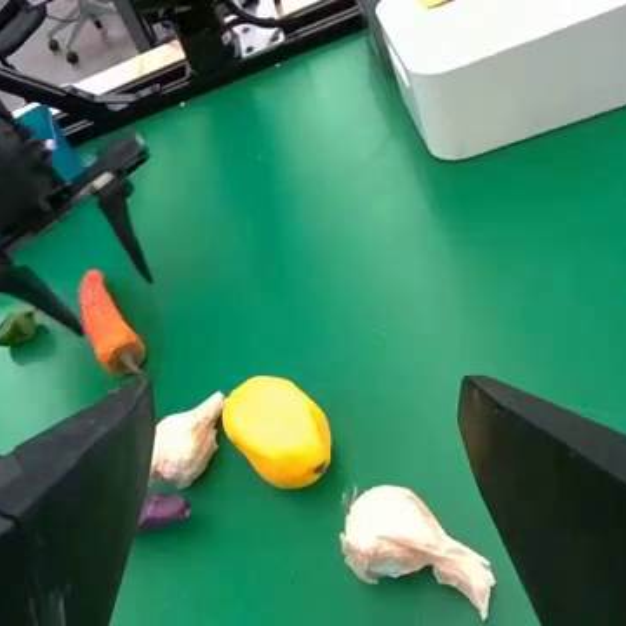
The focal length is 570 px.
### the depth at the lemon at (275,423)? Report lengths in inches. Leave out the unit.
11.6

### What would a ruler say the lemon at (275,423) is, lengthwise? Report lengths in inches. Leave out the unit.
2.5

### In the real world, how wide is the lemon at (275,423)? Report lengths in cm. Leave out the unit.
4.6

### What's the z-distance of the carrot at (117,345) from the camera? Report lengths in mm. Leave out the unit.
397

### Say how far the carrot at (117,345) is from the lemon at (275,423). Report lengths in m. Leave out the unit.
0.151

